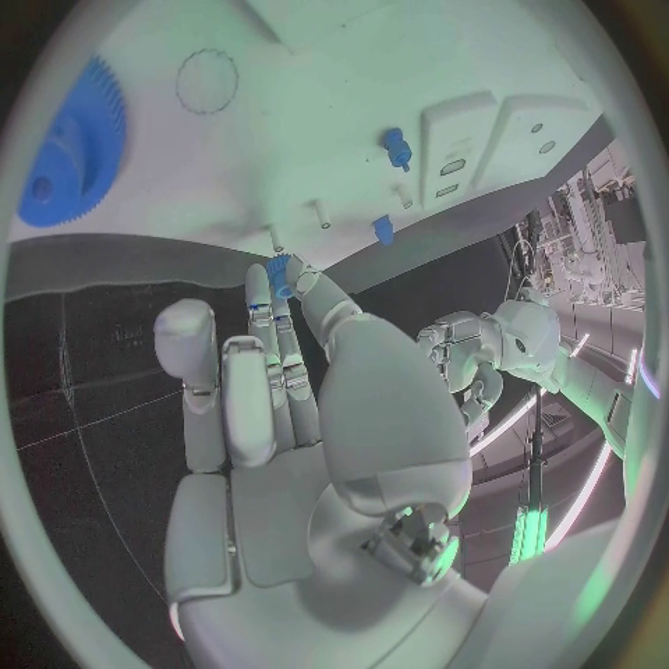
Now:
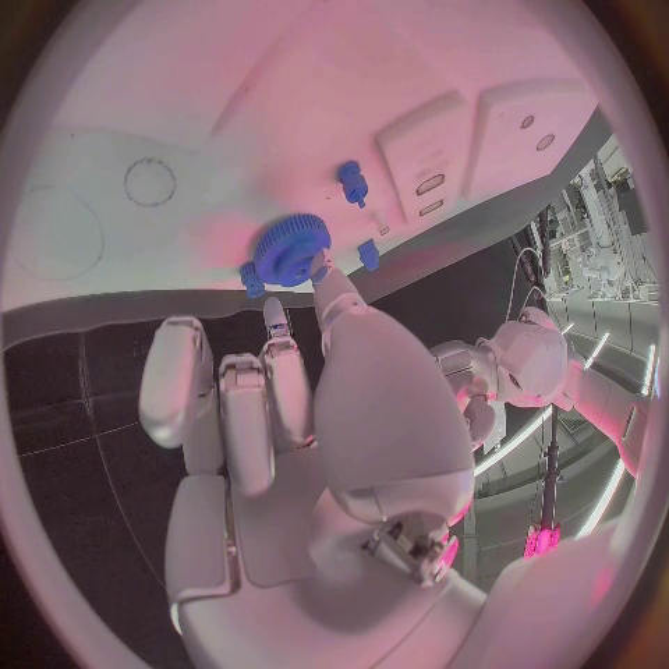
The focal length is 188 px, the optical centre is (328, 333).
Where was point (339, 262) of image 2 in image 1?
[354, 236]
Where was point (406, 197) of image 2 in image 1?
[431, 175]
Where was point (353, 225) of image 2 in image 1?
[376, 196]
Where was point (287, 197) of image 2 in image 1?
[333, 149]
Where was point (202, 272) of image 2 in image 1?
[220, 222]
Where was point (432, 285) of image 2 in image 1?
[424, 275]
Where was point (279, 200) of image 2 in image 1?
[325, 149]
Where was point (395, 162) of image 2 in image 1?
[433, 139]
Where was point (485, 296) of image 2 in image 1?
[474, 289]
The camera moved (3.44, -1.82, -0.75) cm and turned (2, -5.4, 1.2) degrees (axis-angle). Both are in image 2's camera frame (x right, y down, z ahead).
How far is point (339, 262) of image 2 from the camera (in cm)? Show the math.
Same point in image 1: (354, 236)
Lens distortion: too large to triangulate
Depth ≈ 22.8 cm
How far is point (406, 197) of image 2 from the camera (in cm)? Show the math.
Same point in image 1: (431, 175)
Lens distortion: too large to triangulate
Depth ≈ 12.4 cm
